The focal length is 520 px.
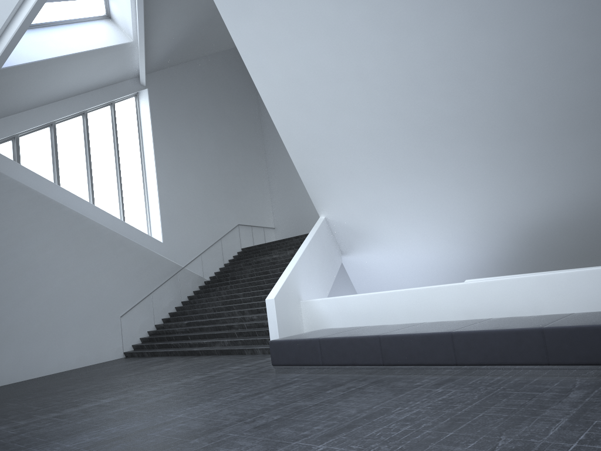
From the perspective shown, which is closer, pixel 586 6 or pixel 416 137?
pixel 586 6

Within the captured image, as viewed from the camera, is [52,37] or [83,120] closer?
[52,37]

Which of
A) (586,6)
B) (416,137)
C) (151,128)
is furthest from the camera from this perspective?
(151,128)

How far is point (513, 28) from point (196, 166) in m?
14.8

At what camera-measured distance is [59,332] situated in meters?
14.4

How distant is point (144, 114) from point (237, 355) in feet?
36.1

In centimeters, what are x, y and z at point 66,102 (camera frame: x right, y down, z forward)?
(-719, -378, 1601)

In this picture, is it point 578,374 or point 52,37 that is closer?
point 578,374

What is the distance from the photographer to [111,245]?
16.6m

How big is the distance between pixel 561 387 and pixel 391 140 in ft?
27.6

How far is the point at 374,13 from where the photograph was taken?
10190mm

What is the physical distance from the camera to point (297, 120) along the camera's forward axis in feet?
46.3

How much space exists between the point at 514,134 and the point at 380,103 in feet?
9.90

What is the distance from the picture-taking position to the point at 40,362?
13.8 meters

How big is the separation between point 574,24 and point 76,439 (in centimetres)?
945

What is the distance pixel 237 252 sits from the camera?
23.1m

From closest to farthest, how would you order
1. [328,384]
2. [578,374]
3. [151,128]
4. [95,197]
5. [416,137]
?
[578,374] < [328,384] < [416,137] < [95,197] < [151,128]

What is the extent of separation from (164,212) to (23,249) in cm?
594

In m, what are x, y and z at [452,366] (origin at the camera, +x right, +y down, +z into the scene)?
(2.00, 1.85, 6.83)

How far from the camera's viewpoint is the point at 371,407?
5.70 metres

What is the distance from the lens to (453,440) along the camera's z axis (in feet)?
13.9

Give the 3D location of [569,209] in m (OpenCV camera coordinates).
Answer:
(6.14, -0.37, 11.90)

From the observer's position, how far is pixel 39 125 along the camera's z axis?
594 inches
